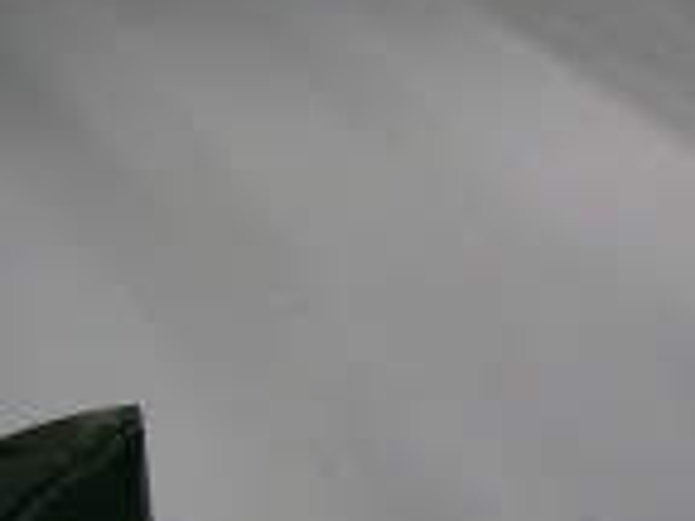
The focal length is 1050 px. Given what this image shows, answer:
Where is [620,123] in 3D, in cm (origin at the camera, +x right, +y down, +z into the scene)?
(6.1, -3.1, 23.1)

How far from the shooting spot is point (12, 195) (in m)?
0.28

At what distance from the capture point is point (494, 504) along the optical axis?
176 millimetres

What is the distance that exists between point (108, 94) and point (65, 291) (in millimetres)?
71

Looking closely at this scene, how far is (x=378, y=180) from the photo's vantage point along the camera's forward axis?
24.1 cm

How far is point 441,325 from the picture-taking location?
8.13 inches

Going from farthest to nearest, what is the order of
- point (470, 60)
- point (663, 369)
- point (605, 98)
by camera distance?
point (470, 60) → point (605, 98) → point (663, 369)

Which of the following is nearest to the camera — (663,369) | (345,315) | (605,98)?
(663,369)

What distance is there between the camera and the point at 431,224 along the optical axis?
227 millimetres

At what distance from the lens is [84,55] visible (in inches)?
12.24

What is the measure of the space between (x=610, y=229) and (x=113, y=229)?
0.377ft

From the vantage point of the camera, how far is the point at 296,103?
27.0 cm

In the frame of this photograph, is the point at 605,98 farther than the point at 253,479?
Yes

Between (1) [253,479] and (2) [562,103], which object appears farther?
(2) [562,103]

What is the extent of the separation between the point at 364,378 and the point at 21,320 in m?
0.08

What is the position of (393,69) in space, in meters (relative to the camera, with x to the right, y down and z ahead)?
(0.012, -0.047, 0.268)

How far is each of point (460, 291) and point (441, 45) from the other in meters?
0.08

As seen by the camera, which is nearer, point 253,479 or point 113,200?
point 253,479

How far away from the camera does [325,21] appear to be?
291 mm

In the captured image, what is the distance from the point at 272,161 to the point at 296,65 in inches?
1.41

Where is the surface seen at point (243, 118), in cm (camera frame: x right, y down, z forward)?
(-2.4, -3.4, 27.2)

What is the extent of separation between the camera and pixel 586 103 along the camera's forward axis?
0.785 ft

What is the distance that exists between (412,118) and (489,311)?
0.215 feet
